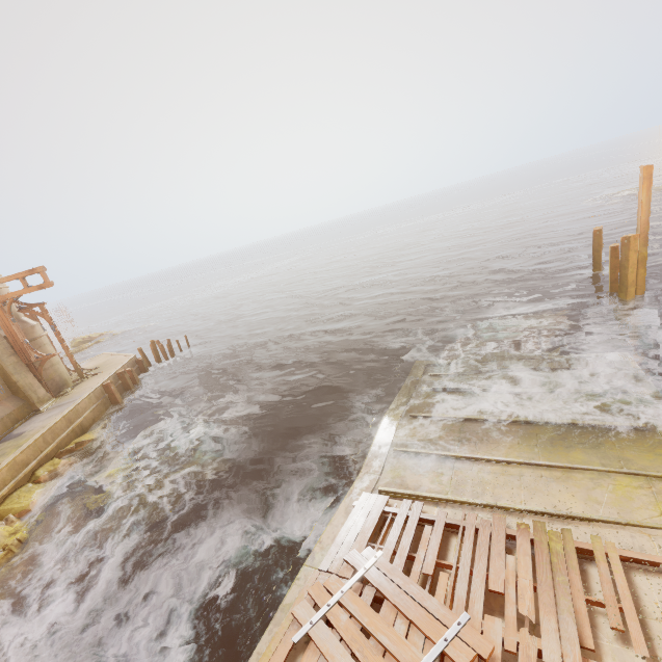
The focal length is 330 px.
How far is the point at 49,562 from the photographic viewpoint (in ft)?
30.6

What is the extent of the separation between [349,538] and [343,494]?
2672 millimetres

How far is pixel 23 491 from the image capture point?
39.8ft

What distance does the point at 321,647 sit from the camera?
4688mm

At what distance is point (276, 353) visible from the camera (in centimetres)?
2263

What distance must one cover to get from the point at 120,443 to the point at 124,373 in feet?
17.1

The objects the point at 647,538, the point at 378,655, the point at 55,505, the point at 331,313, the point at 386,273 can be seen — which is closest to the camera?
the point at 378,655

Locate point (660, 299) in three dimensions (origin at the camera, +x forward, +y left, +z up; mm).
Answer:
(15208, -15081, 1425)

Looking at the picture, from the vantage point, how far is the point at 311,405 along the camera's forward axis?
14902 mm

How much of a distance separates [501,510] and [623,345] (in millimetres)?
10272

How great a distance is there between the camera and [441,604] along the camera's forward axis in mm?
4959

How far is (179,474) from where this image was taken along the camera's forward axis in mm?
11780

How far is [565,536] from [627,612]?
1297 mm

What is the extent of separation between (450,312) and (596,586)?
56.1ft

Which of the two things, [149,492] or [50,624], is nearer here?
[50,624]

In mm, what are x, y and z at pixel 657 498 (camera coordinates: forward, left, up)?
(6119, -6017, -3087)

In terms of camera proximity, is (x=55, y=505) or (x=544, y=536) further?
(x=55, y=505)

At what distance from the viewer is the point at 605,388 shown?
959 cm

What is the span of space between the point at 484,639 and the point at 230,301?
4959 cm

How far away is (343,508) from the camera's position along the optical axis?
7758 mm

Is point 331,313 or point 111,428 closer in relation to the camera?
point 111,428

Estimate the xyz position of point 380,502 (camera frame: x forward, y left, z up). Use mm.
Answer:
(7441, -1116, -3842)

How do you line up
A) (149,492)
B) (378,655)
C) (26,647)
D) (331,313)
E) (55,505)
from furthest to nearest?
(331,313)
(55,505)
(149,492)
(26,647)
(378,655)
